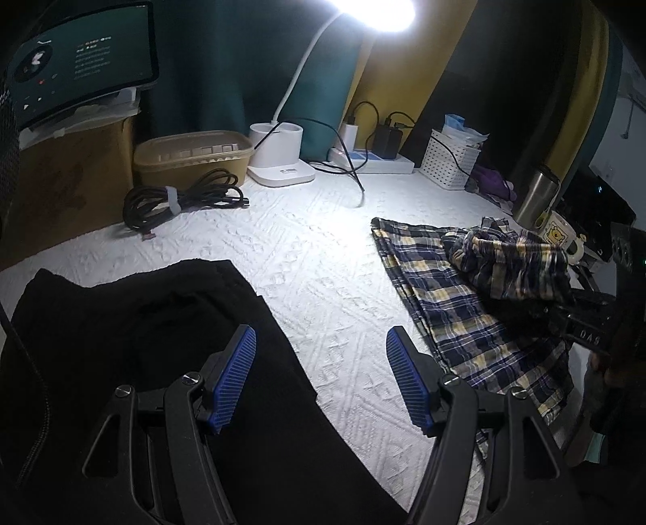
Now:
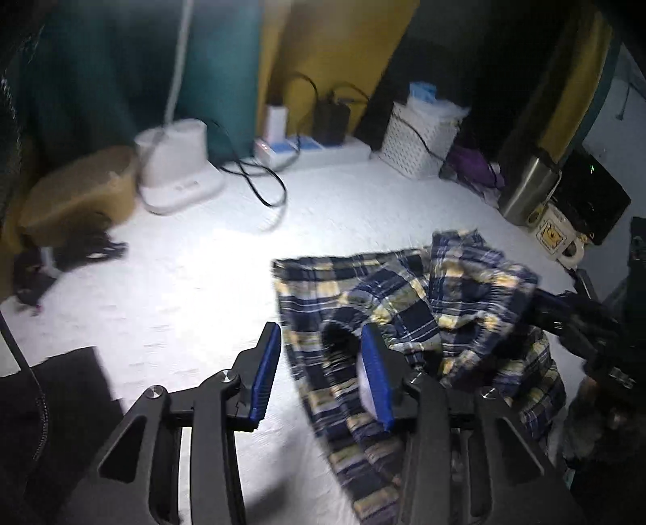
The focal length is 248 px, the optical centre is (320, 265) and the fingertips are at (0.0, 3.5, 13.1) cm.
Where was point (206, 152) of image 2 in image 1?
[299, 150]
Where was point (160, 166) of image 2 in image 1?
[269, 151]
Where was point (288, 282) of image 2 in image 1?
[385, 232]
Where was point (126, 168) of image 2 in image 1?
[241, 146]
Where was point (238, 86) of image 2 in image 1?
[333, 103]
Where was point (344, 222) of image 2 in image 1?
[405, 210]
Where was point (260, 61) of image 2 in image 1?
[350, 85]
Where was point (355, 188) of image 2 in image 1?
[407, 190]
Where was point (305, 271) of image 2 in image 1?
[393, 228]
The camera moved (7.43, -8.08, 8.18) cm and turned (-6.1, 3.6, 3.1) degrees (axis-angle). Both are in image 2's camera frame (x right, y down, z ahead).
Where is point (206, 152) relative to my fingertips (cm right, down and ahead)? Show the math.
Match in image 1: (299, 150)
Lens distortion: too large to triangulate
Estimated depth ≈ 26.0 cm
Right of the camera ≈ -14.1 cm
Down from the camera ≈ -14.0 cm
From the fingertips = (right, down, depth) - fingertips = (-14.1, -14.0, 26.0) - (0.0, 3.5, 13.1) = (-14.1, -17.5, 12.9) cm
Would the fingertips close on that exact spot? no
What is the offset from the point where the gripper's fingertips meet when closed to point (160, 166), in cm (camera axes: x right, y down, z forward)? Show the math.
Match in image 1: (269, 151)
Lens distortion: too large to triangulate
Estimated depth ≈ 21.4 cm
Right of the camera ≈ -17.5 cm
Down from the camera ≈ -10.8 cm
From the fingertips = (right, down, depth) - fingertips = (-17.5, -10.8, 21.4) - (0.0, 3.5, 13.1) = (-17.5, -14.3, 8.3) cm
Would the fingertips close on that exact spot? no
